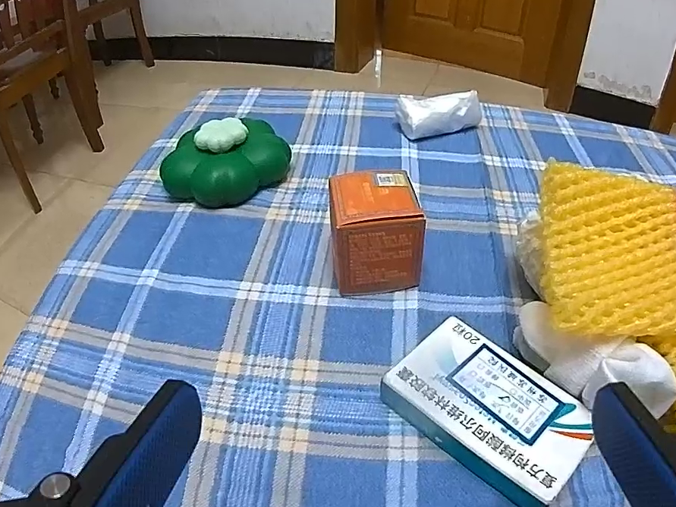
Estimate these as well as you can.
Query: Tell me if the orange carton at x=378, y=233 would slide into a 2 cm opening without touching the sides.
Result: Nope
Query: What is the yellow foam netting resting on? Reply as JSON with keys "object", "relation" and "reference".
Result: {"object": "yellow foam netting", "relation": "on", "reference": "white cloth-like item"}
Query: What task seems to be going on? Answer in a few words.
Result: Picking up items from a table
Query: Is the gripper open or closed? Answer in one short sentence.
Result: The gripper is open.
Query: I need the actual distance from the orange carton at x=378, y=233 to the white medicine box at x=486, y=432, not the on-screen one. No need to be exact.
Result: Straight line: 11 cm.
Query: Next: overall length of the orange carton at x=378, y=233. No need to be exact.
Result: I make the orange carton at x=378, y=233 about 7 cm.
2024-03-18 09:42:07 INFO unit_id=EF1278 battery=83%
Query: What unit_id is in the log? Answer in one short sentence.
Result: The unit_id in the log is EF1278.
